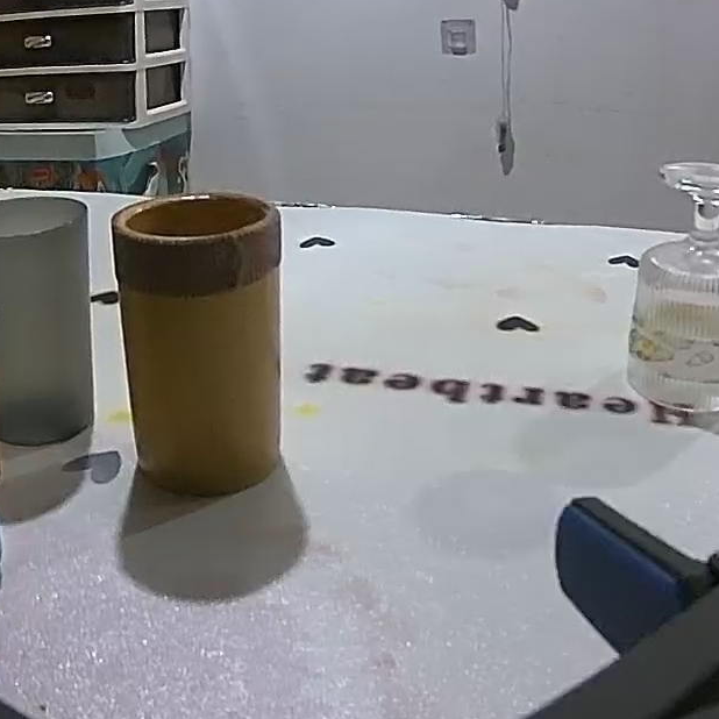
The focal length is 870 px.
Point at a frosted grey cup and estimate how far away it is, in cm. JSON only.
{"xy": [22, 253], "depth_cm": 39.1}
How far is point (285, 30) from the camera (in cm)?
141.7
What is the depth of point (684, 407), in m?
0.44
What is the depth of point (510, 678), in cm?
26.8
